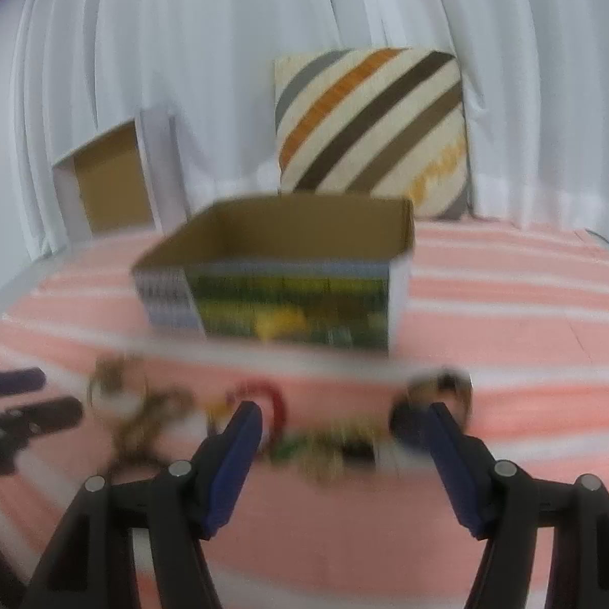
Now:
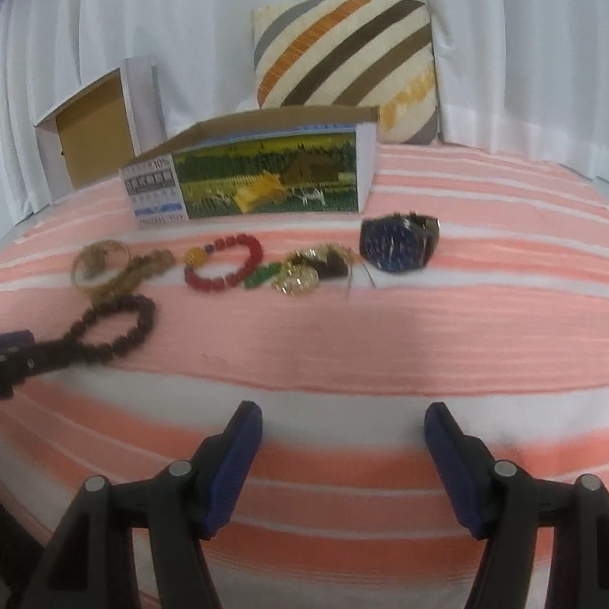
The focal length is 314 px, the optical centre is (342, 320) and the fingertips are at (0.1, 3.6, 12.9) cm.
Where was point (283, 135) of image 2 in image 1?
[307, 273]
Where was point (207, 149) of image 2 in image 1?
[222, 275]
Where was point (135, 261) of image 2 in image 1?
[154, 398]
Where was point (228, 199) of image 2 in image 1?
[248, 328]
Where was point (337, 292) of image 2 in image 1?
[362, 482]
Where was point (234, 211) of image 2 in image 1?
[255, 339]
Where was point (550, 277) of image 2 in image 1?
[575, 437]
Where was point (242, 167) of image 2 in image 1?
[262, 295]
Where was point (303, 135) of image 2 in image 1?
[330, 275]
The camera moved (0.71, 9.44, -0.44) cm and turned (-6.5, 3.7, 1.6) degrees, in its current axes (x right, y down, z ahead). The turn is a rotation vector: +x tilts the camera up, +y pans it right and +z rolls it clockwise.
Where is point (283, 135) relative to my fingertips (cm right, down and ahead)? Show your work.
In image 1: (307, 273)
Lens distortion: too large to triangulate
Depth ~ 22.8 cm
Right of the camera ~ -4.9 cm
Down from the camera ~ -15.5 cm
From the fingertips = (right, down, depth) - fingertips = (-4.9, -15.5, 22.8) - (0.1, 3.6, 12.9) = (-5.0, -19.1, 9.9) cm
Is that point where the fingertips would close? no
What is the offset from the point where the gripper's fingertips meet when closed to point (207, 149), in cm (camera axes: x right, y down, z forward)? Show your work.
In image 1: (222, 275)
Lens distortion: too large to triangulate
Depth ~ 23.9 cm
Right of the camera ~ -12.4 cm
Down from the camera ~ -15.8 cm
From the fingertips = (right, down, depth) - fingertips = (-12.4, -15.8, 23.9) - (0.1, 3.6, 12.9) = (-12.5, -19.4, 11.0) cm
Is that point where the fingertips would close? no
